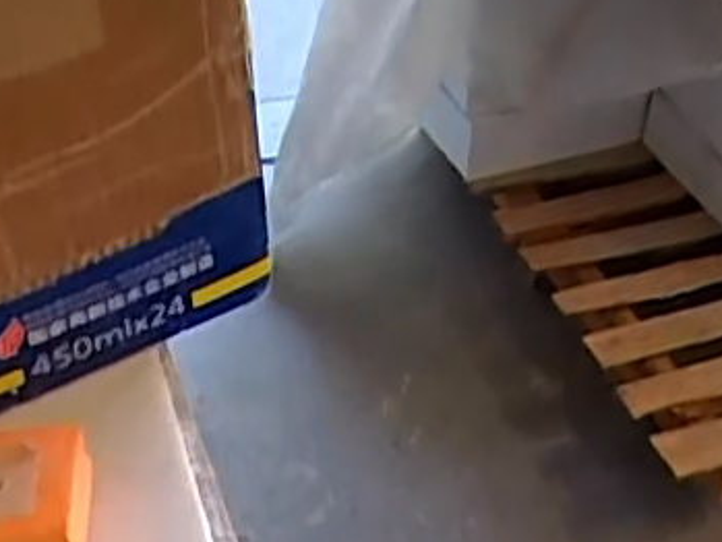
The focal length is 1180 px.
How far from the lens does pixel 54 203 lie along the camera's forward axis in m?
0.481

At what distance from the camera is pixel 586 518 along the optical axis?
55.23 inches

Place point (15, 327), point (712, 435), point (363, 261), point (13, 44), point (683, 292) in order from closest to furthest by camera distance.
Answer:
1. point (13, 44)
2. point (15, 327)
3. point (712, 435)
4. point (683, 292)
5. point (363, 261)

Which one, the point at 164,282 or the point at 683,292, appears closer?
the point at 164,282

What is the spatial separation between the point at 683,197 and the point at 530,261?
25.4 centimetres

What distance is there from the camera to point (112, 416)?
54.5 cm

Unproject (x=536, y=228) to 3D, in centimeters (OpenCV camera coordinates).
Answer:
(23.7, -5.7, 158.4)

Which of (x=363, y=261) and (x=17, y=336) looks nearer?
(x=17, y=336)

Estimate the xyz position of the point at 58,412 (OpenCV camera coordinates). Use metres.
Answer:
(-0.132, 0.063, 0.541)

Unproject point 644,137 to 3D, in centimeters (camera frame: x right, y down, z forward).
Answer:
(40.0, -18.9, 164.9)

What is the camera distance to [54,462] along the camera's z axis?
1.550 feet

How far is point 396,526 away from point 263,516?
15.7 cm

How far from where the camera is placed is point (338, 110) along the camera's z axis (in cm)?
149.0

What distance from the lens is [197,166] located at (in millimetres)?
514

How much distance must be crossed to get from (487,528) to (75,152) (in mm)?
1017

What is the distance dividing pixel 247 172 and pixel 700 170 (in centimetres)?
127.2

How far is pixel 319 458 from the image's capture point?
4.772 feet

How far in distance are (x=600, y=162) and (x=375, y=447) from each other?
21.09 inches

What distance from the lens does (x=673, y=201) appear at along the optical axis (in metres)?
1.612

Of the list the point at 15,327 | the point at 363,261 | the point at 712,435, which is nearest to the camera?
the point at 15,327

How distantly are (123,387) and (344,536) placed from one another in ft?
2.906

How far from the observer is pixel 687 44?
4.730ft

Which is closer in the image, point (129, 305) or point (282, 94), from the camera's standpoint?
point (129, 305)
